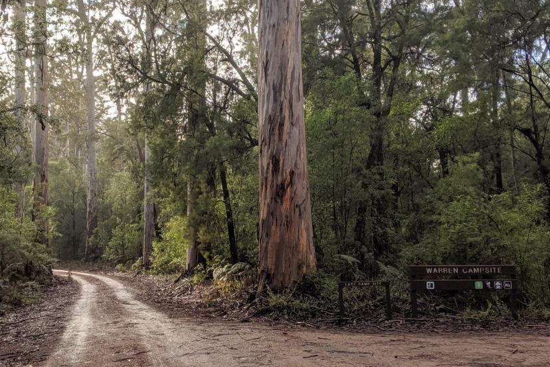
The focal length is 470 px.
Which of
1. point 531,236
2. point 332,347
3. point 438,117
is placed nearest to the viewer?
point 332,347

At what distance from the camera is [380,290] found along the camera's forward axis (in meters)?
9.88

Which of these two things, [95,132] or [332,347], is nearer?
[332,347]

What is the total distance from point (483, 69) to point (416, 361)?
1506cm

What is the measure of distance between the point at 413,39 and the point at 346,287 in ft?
31.9

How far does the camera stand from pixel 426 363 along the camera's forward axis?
207 inches

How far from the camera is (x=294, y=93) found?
1028cm

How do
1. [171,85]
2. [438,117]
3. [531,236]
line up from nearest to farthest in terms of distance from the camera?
[531,236], [171,85], [438,117]

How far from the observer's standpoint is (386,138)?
626 inches

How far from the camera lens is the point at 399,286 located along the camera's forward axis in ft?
33.2

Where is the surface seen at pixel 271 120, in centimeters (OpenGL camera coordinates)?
(-9, 136, -1027)

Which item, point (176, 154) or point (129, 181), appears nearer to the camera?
point (176, 154)

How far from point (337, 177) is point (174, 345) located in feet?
24.5

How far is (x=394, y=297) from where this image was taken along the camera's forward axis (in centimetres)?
970

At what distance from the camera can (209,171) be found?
1486 centimetres

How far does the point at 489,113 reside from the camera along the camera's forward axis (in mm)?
20550

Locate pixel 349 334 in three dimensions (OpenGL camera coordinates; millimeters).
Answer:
(1111, -2285, -7318)

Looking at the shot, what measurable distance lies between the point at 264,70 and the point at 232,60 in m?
4.59

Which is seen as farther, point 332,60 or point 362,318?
point 332,60

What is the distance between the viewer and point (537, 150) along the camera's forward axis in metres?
19.9

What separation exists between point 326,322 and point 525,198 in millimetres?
6259

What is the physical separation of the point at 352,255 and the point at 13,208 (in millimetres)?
9708

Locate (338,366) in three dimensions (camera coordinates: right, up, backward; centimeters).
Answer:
(67, -196, -516)
